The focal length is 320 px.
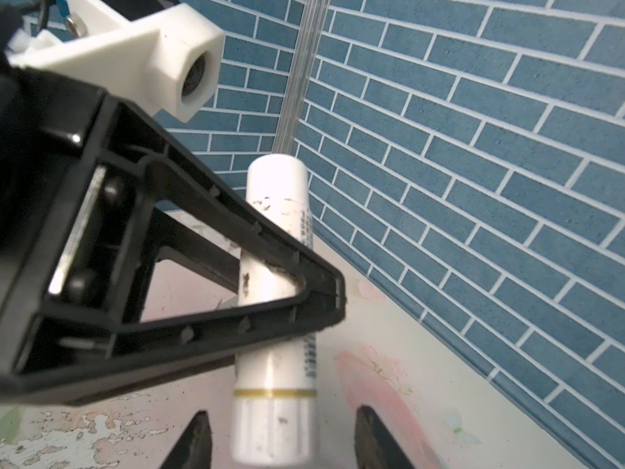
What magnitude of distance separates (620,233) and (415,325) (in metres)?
0.269

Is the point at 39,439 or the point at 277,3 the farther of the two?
the point at 277,3

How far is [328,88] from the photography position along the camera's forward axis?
0.673 meters

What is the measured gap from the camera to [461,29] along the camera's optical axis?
0.496 metres

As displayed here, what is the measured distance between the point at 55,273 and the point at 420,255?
579 mm

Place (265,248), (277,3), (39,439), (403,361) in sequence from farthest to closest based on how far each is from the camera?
(277,3) → (403,361) → (39,439) → (265,248)

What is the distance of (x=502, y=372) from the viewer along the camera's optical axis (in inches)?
20.53

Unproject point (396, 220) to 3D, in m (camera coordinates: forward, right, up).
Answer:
(0.609, 0.147, 0.023)

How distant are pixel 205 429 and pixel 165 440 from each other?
262mm

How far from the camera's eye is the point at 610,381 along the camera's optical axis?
0.436 meters

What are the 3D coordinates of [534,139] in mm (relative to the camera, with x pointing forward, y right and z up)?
(456, 282, 115)

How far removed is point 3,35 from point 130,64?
2.21 inches

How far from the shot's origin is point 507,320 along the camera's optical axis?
50.6 cm

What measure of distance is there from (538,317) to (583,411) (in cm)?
11.9

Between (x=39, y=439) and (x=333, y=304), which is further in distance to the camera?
(x=39, y=439)

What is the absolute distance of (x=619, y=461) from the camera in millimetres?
439

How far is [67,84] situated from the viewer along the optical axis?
71 mm

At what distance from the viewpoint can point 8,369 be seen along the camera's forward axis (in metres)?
0.047

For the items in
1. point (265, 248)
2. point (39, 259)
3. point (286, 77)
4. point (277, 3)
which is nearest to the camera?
point (39, 259)

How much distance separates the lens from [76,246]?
0.060 m

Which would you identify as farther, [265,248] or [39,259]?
[265,248]

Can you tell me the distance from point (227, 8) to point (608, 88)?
533 mm

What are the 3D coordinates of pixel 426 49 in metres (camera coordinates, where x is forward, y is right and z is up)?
(0.533, 0.173, 0.269)
